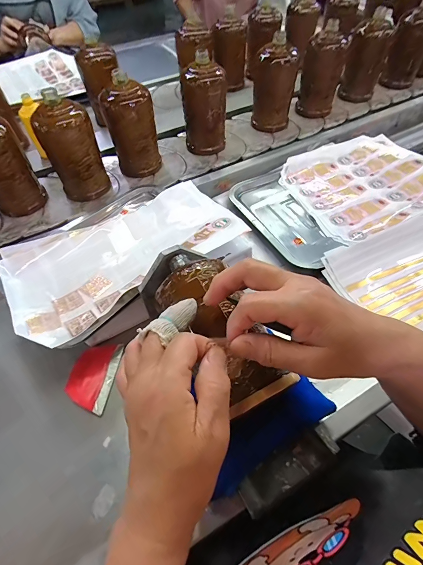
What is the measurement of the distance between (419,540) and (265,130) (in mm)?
802

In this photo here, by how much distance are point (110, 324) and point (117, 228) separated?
17.4cm

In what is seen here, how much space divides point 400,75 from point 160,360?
3.764 feet

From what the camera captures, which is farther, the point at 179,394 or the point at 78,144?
the point at 78,144

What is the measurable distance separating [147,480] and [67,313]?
0.890 feet

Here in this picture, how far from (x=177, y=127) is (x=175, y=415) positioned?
73.9 cm

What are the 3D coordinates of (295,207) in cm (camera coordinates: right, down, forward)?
(16.5, -14.6, 60.4)

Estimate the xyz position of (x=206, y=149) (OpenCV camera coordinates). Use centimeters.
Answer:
(-1.1, -29.9, 69.7)

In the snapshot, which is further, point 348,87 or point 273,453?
point 348,87

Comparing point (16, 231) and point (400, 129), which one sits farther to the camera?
point (400, 129)

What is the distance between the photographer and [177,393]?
19.3 centimetres

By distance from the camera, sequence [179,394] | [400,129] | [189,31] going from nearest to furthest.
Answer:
[179,394]
[189,31]
[400,129]

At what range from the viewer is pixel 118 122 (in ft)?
1.837

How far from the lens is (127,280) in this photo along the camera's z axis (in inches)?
16.62

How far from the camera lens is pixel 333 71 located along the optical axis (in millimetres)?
750

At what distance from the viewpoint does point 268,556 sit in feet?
0.812

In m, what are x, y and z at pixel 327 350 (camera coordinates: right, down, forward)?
(0.076, 0.044, 0.202)

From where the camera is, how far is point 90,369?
0.400m

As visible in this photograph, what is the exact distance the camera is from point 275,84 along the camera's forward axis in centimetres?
69.4

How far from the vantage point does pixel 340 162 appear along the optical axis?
690 millimetres

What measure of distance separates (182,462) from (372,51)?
99.8cm

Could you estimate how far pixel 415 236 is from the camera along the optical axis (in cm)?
52.9

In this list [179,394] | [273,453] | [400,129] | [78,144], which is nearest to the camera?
[179,394]
